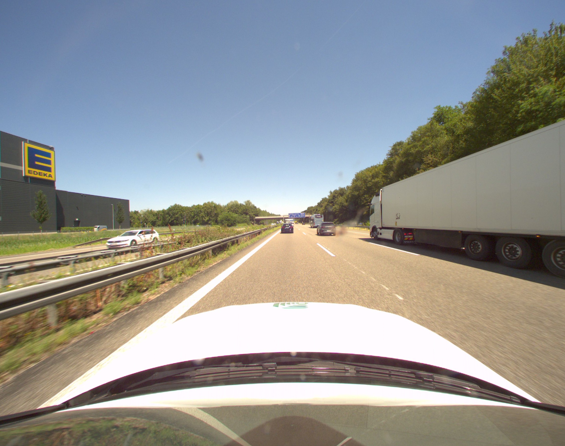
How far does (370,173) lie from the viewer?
4994 cm

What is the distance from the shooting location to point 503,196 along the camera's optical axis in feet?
22.2

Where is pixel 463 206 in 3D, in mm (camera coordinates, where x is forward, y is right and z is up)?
(8361, 7157, 628)

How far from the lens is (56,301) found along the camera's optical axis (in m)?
3.03

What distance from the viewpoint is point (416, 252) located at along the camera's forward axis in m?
10.2

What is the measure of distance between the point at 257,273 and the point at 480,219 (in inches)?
320

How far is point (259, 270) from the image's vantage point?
6924 millimetres

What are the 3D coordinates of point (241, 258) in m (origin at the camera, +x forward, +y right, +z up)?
(9.45, -1.77, -1.50)

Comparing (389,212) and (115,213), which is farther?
(115,213)

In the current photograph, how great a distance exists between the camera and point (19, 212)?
63.7 m

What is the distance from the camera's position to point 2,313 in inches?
99.1

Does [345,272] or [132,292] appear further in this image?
[345,272]

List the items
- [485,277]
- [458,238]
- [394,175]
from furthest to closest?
[394,175] > [458,238] > [485,277]

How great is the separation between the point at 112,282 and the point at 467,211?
437 inches

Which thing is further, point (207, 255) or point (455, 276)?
point (207, 255)

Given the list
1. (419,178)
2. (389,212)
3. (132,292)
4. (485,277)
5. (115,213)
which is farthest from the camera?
(115,213)

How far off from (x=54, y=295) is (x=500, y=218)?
1092cm

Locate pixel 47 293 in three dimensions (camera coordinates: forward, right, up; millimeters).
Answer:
(2999, -3145, -929)

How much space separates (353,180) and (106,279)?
5706 centimetres

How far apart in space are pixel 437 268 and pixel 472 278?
1325 mm

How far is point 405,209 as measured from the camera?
12619 millimetres

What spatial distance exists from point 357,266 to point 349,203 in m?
53.6

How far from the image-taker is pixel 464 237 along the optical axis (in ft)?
27.7
